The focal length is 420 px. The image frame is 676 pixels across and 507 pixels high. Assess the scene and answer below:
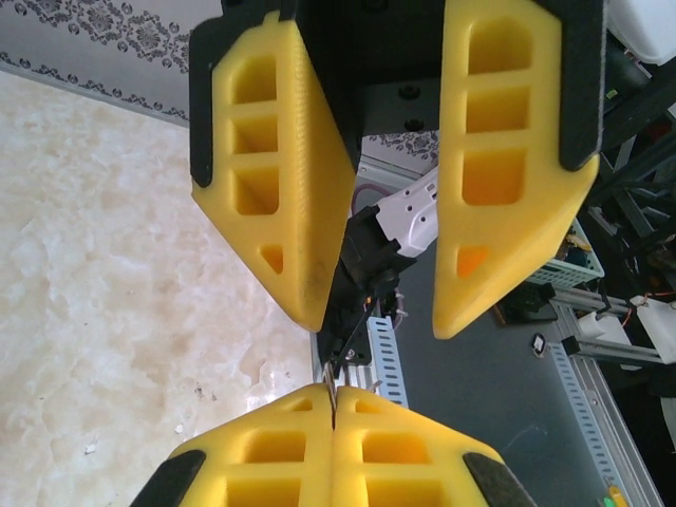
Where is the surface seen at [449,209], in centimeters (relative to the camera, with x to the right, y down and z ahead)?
(2.2, -0.9, 7.6)

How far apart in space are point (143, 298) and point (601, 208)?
3.825 m

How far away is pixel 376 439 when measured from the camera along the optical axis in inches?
2.85

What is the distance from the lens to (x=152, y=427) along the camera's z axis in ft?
1.250

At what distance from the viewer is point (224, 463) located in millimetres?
62

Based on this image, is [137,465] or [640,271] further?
[640,271]

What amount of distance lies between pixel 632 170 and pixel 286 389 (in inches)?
141.09

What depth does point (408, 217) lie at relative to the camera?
0.434 m

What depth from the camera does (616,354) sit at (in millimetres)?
788

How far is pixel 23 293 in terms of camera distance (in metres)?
0.392

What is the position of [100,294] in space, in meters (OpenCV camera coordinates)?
(-0.237, 0.038, 0.424)

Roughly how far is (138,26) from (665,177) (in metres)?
3.920

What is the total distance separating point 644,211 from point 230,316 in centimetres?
370.5

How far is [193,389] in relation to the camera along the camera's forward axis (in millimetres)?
416

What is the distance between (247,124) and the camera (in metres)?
0.091

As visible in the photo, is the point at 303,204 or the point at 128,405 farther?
the point at 128,405

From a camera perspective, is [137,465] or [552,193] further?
[137,465]

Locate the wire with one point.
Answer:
[333, 393]
